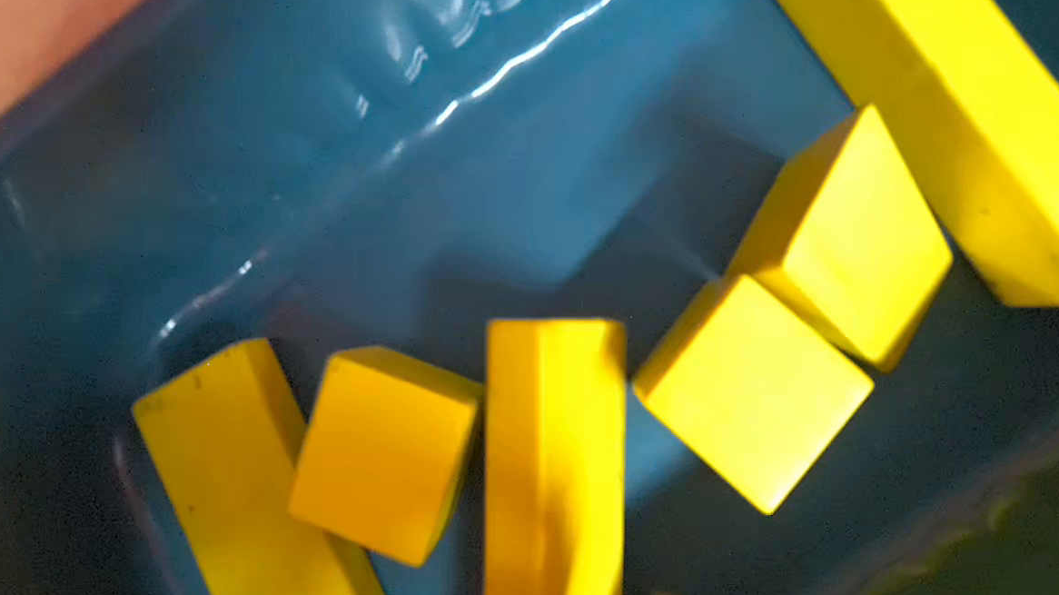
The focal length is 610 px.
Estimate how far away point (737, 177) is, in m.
0.14
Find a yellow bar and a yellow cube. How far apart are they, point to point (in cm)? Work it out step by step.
Yellow bar: at (554, 362), depth ~ 11.0 cm
Yellow cube: at (747, 385), depth ~ 11.0 cm
Offset across the image ~ 3.5 cm
Depth offset = 11.0 - 11.0 = 0.0 cm
Total distance = sqrt(offset across the image**2 + depth offset**2) = sqrt(3.5**2 + 0.0**2) = 3.5 cm
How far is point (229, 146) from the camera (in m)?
0.12
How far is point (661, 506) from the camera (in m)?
0.14
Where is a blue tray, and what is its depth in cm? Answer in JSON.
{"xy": [470, 98], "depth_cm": 14.7}
